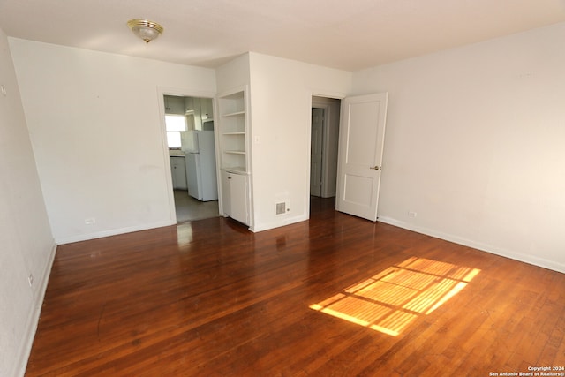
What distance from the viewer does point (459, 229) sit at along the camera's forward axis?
338 centimetres

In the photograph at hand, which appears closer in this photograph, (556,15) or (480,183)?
(556,15)

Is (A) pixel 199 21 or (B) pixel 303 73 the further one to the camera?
(B) pixel 303 73

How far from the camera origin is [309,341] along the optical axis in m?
1.78

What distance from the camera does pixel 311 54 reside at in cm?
344

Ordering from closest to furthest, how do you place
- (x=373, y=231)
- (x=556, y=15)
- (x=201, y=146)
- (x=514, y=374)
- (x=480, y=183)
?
(x=514, y=374) < (x=556, y=15) < (x=480, y=183) < (x=373, y=231) < (x=201, y=146)

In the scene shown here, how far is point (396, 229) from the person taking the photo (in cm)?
391

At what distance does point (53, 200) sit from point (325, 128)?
4774mm

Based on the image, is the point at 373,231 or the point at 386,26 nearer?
the point at 386,26

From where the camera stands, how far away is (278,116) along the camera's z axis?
375cm

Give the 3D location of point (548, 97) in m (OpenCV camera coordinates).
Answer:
(2.70, -0.92, 2.62)

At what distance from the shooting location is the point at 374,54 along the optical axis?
346 centimetres

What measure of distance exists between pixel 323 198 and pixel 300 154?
6.72ft

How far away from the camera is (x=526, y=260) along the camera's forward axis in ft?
9.46

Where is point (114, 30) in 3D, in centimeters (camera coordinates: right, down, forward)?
(-170, -160, 262)

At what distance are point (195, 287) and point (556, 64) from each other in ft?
13.5

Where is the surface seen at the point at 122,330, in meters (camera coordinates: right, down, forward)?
(-1.16, 1.03, 1.88)

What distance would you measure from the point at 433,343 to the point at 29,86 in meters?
4.70

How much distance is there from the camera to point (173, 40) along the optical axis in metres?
2.88

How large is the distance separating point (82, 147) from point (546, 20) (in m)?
5.25

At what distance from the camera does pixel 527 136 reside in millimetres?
2777

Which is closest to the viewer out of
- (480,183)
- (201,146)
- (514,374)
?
(514,374)

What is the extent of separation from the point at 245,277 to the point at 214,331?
0.75m
